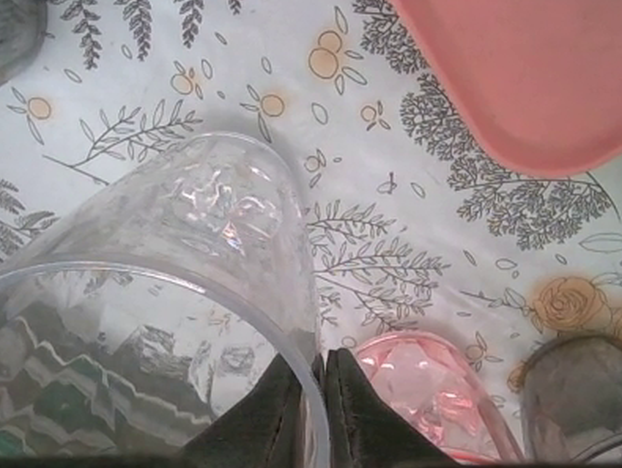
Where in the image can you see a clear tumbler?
[117,306]

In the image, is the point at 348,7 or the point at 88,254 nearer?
the point at 88,254

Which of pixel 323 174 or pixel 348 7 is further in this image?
pixel 323 174

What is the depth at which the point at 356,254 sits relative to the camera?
255 millimetres

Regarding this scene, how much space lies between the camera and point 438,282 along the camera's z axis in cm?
25.7

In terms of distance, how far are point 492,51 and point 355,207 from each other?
75mm

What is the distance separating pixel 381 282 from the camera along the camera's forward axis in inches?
10.20

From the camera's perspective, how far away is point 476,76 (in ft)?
0.73

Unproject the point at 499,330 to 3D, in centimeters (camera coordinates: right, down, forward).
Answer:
(8.2, 4.2, 26.4)

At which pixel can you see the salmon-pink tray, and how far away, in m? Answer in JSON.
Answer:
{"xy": [605, 14], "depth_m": 0.212}

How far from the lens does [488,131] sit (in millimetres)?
227

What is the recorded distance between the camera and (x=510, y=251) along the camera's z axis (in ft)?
0.82

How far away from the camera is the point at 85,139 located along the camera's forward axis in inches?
9.60

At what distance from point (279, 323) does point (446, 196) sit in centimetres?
13.8

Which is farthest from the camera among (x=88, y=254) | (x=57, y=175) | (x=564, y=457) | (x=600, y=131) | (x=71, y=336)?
(x=57, y=175)

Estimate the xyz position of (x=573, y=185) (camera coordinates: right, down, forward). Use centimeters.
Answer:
(10.2, -1.9, 23.9)

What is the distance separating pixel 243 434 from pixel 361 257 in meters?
0.17

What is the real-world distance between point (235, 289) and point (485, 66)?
0.14 meters

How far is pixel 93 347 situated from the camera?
164mm
